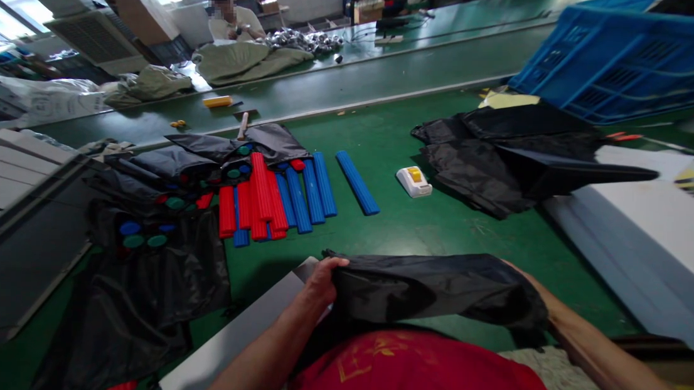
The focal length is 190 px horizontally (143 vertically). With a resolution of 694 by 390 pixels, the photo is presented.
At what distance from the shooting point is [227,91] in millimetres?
1094

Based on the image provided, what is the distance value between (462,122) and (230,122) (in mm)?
1056

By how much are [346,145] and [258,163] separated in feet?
1.133

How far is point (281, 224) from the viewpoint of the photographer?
496 millimetres

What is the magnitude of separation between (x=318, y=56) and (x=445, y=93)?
111.1 cm

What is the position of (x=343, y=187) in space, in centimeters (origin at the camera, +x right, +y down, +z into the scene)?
(-1.5, -3.3, 61.9)

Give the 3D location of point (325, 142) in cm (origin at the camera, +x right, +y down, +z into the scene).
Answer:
(-8.8, -28.1, 74.7)

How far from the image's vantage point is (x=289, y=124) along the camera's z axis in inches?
32.59

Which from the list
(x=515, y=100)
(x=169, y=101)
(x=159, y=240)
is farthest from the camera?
(x=169, y=101)

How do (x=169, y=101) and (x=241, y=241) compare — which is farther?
(x=169, y=101)

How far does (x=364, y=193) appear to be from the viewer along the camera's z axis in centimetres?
57.8

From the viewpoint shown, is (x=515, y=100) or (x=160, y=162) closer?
(x=160, y=162)

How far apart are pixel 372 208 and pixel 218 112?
1.122 metres

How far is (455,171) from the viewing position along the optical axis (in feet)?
1.902

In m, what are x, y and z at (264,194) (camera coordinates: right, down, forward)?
(-0.231, -0.002, 0.511)

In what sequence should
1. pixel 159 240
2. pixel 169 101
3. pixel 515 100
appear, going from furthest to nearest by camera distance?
pixel 169 101 → pixel 515 100 → pixel 159 240

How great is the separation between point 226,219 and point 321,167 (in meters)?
0.354

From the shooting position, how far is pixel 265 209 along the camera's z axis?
48.4cm

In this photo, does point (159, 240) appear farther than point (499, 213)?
No

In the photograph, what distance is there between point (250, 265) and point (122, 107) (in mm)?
1731

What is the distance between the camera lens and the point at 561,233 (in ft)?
1.794

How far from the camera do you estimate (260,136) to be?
692 mm

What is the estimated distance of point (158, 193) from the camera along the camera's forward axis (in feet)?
1.482
